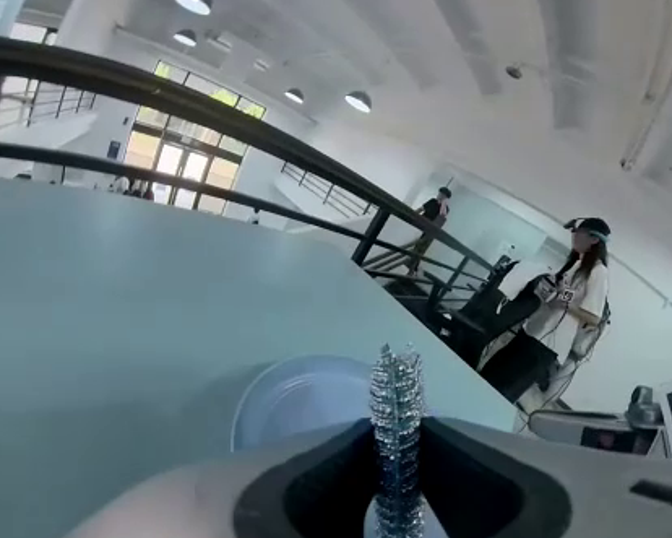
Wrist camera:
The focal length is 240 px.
camera to the plate located at [294, 400] distance pls
Use feet. Answer in a sentence. Answer: The distance from the camera to the plate located at [294, 400] comes out to 0.8 ft.
what depth is the point at [534, 104] at
Use feet. Answer in a sentence. Answer: Measured from the camera, the point at [534, 104] is 9.2 ft away.
Is the point at [526, 164] at a shallower depth than the point at [486, 176]? Reply YES or NO. Answer: YES
How far away does the point at [280, 95] sit from the point where this was shot? Use feet. Answer in a sentence. Answer: Relative to the camera, the point at [280, 95] sits at a depth of 18.8 ft.
Which sits in front relative to the camera, the point at [333, 257] or the point at [594, 194]? Answer in a sentence. Answer: From the camera's viewpoint, the closer of the point at [333, 257] and the point at [594, 194] is the point at [333, 257].
In the actual world, the point at [534, 104] is how far from the plate located at [294, 400]? Use feet. Answer in a sentence. Answer: Between the point at [534, 104] and the plate located at [294, 400], the distance is 16.2 ft.
How far is the point at [594, 194] away from the point at [239, 308]? Use feet. Answer in a sentence. Answer: The actual distance between the point at [594, 194] and the point at [239, 308] is close to 14.3 ft.
Guess how far the point at [239, 308] is from the lens. Use feet. Answer in a sentence. Answer: The point at [239, 308] has a depth from the camera of 1.3 ft.
